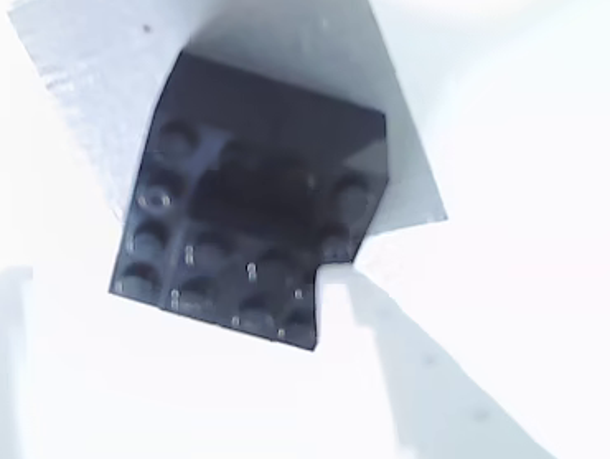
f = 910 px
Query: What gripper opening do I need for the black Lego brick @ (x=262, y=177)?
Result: approximately 32 mm
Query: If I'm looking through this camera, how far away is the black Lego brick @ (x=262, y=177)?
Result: approximately 119 mm
